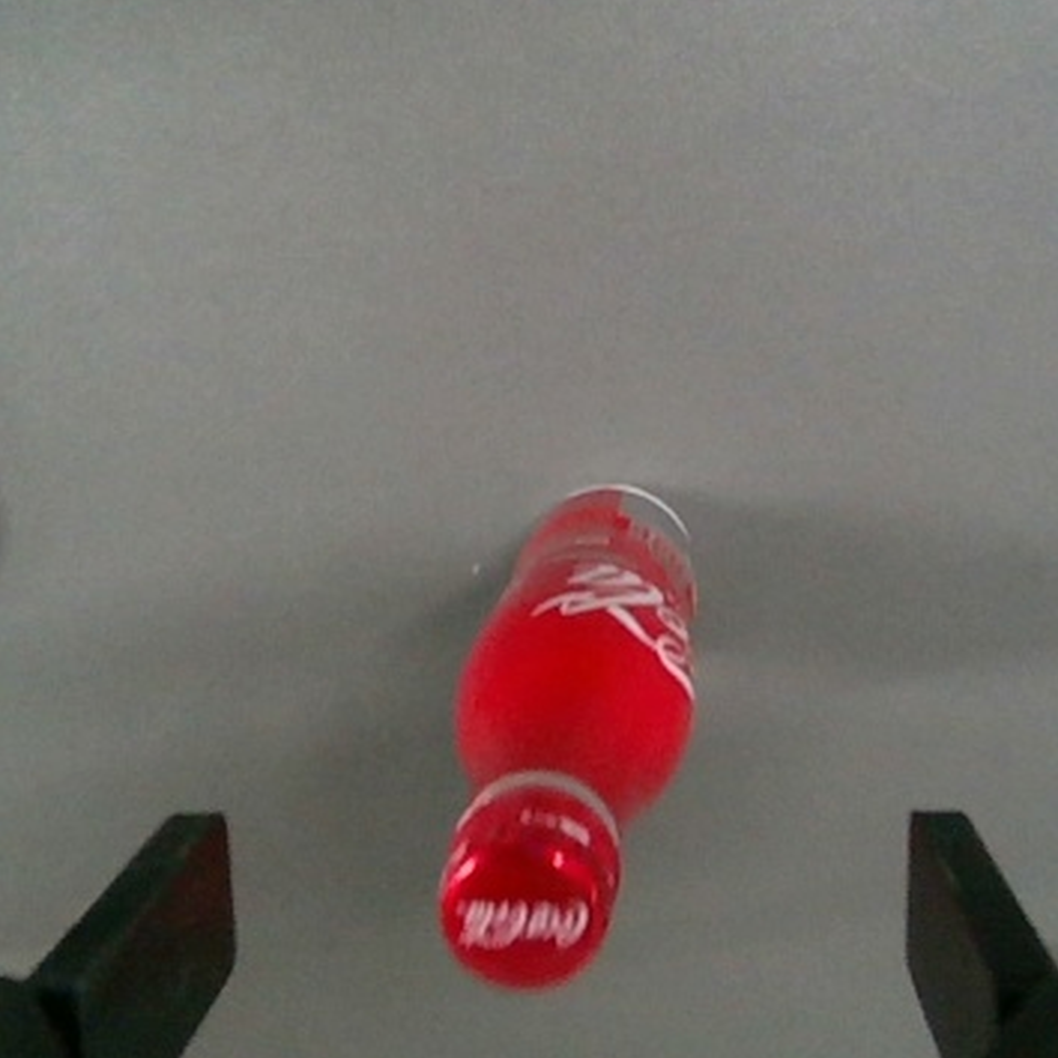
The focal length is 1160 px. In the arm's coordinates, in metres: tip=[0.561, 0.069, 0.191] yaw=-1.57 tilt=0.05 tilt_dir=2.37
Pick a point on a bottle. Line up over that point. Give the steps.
Bottle: pixel (572, 691)
Where the gripper would land: (590, 667)
Error right in the image ≈ -0.003 m
Error up in the image ≈ -0.002 m
Image right, in the arm's axes = (cos(yaw), sin(yaw)) = (cos(-1.57), sin(-1.57)) = (0.001, -1.000)
Image up, in the arm's axes = (-sin(yaw), cos(yaw)) = (1.000, 0.001)
Move = error right × image right + error up × image up = -0.003 × (0.001, -1.000) + (-0.002) × (1.000, 0.001) = (-0.002, 0.003) m
New position = tip + move = (0.561, 0.069) + (-0.002, 0.003) = (0.559, 0.072) m
Length of the move = √((-0.002)² + 0.003²) = 0.004 m
Lined up before moving (within 0.02 m)? 0.004 < 0.02, so yes
